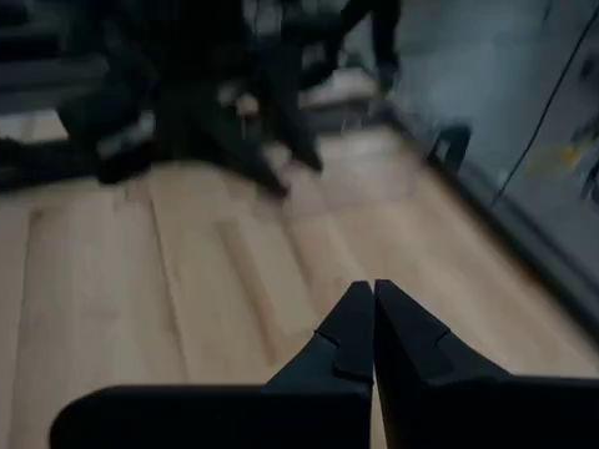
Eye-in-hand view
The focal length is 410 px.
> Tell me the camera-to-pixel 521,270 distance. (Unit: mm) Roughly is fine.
Pixel 521,270 appears at a camera distance of 465 mm.
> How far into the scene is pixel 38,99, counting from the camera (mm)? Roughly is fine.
Measured from the camera, pixel 38,99 is 668 mm away.
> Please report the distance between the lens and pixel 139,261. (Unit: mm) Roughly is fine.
From where the picture was taken, pixel 139,261 is about 455 mm away.
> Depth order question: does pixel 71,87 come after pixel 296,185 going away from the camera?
yes
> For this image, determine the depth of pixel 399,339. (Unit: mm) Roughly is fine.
The depth of pixel 399,339 is 71 mm.
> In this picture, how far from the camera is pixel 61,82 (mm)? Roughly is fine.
In camera coordinates, pixel 61,82 has a depth of 700 mm.
